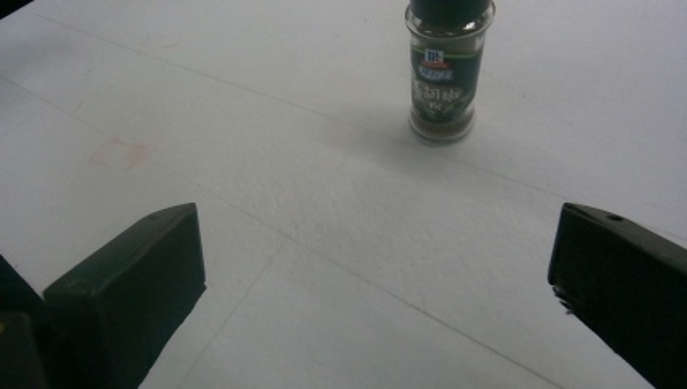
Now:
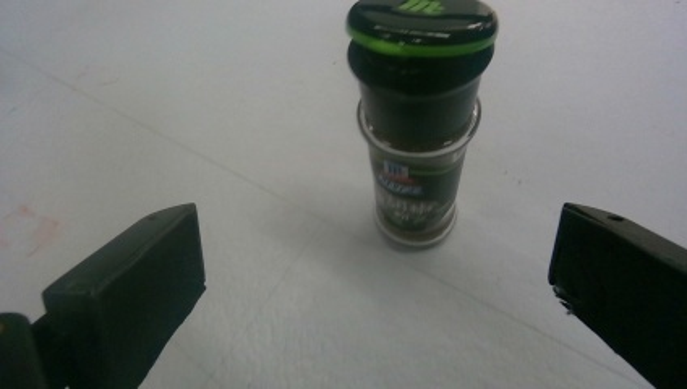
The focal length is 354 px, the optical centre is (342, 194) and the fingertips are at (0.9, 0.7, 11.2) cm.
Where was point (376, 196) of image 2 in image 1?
[413, 95]
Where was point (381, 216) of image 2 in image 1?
[416, 115]
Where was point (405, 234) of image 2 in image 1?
[436, 128]
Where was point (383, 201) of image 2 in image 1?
[420, 96]
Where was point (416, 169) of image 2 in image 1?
[449, 53]
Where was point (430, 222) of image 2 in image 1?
[456, 112]
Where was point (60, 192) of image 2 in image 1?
[143, 126]
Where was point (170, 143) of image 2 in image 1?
[231, 86]
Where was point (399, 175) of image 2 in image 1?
[436, 61]
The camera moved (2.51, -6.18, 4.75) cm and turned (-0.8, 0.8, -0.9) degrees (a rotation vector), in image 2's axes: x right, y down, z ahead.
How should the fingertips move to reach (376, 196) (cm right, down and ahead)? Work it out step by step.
Same point in image 1: (413, 95)
Lens distortion: small
With the camera's turn undone = (413, 95) rotated by (0.8, -0.8, 0.9) degrees = (410, 91)
Parallax in y = 91 - 196 = -105 px
Pixels from centre = 91 - 194 = -103 px
Depth = (focal length * move down - pixels from centre * move ahead) / parallax = (354 * (-6.18) - (-103) * 4.75) / (-105) = (-2187.72 - (-489.25)) / (-105) = -1698.47 / (-105) = 16.2 cm
Right of the camera = (x - centre x) * depth / focal length = (376 - 342) * 16.2 / 354 = 1.6 cm
Down from the camera = (y - centre y) * depth / focal length = (196 - 194) * 16.2 / 354 = 0.1 cm
From the fingertips = (right, down, depth) - fingertips = (1.6, 0.1, 16.2) - (0.9, 0.7, 11.2) = (0.7, -0.6, 5.0) cm
Would the fingertips close on that exact spot? no
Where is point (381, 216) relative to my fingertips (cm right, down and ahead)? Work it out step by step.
Same point in image 1: (416, 115)
Lens distortion: small
With the camera's turn undone = (416, 115) rotated by (0.8, -0.8, 0.9) degrees = (412, 111)
Parallax in y = 111 - 216 = -105 px
Pixels from centre = 111 - 194 = -83 px
Depth = (focal length * move down - pixels from centre * move ahead) / parallax = (354 * (-6.18) - (-83) * 4.75) / (-105) = (-2187.72 - (-394.25)) / (-105) = -1793.47 / (-105) = 17.1 cm
Right of the camera = (x - centre x) * depth / focal length = (381 - 342) * 17.1 / 354 = 1.9 cm
Down from the camera = (y - centre y) * depth / focal length = (216 - 194) * 17.1 / 354 = 1.1 cm
From the fingertips = (right, down, depth) - fingertips = (1.9, 1.1, 17.1) - (0.9, 0.7, 11.2) = (1.0, 0.4, 5.9) cm
Would the fingertips close on that exact spot? no
